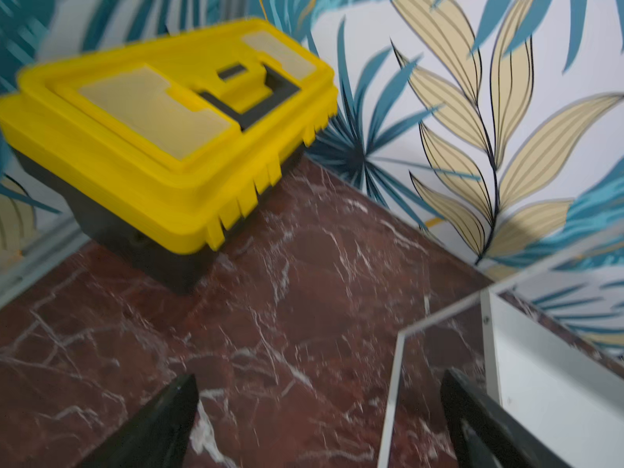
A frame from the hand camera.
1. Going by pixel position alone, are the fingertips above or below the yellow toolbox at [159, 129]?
below
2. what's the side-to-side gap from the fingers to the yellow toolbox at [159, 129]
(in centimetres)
left by 12.7 cm
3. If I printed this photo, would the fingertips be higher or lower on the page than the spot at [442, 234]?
lower
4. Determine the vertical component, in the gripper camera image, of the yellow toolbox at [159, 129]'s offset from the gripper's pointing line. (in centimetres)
up by 6.3 cm
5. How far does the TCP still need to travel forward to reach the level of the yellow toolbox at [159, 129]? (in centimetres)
15.9 cm
